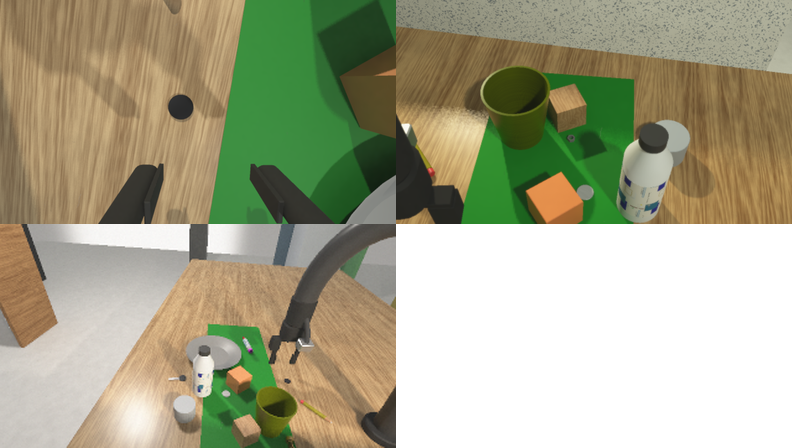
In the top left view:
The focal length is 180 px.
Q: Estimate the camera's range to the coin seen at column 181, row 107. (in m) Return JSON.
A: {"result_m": 0.138}
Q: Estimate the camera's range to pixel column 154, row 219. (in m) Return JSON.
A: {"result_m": 0.157}
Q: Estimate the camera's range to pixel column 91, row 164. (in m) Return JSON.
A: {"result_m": 0.146}
